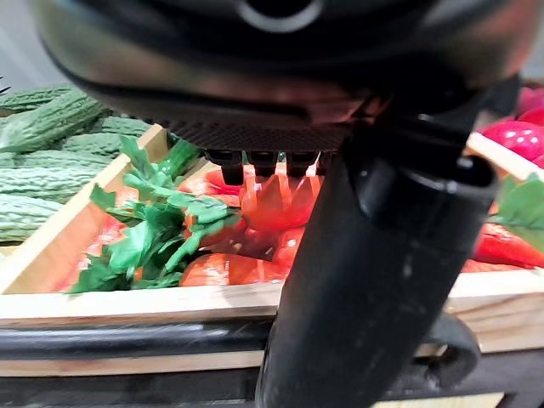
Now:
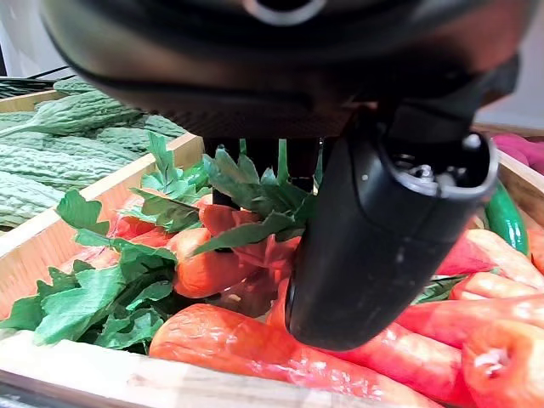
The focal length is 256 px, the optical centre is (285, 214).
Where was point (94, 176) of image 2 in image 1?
[76, 183]
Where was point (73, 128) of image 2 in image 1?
[40, 143]
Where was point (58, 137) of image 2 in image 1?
[27, 153]
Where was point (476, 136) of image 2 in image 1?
on the gripper
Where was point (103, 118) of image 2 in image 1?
[64, 129]
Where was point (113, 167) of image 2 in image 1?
[90, 172]
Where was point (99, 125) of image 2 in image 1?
[62, 136]
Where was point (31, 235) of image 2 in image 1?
[56, 234]
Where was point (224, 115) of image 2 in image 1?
on the gripper
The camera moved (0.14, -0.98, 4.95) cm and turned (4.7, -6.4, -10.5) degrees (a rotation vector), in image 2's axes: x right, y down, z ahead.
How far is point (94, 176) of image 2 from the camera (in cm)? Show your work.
Same point in image 1: (76, 183)
Lens distortion: small
Without the rotation = (76, 183) rotated by (-4.7, 6.4, 10.5) degrees = (128, 174)
Shift in x = 128 - 94 = 34 px
Pixels from centre = 128 - 285 = -157 px
Depth = (focal length · move right - pixels from centre · move ahead) / shift = (256 · 0.14 - (-157) · 4.95) / 34 = (35.84 - (-777.15)) / 34 = 812.99 / 34 = 23.9 cm
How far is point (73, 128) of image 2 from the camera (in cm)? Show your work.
Same point in image 1: (40, 143)
Lens distortion: small
Without the rotation = (40, 143) rotated by (-4.7, 6.4, 10.5) degrees = (107, 134)
Shift in x = 107 - 73 = 34 px
Pixels from centre = 107 - 285 = -178 px
Depth = (focal length · move right - pixels from centre · move ahead) / shift = (256 · 0.14 - (-178) · 4.95) / 34 = (35.84 - (-881.1)) / 34 = 916.94 / 34 = 27.0 cm
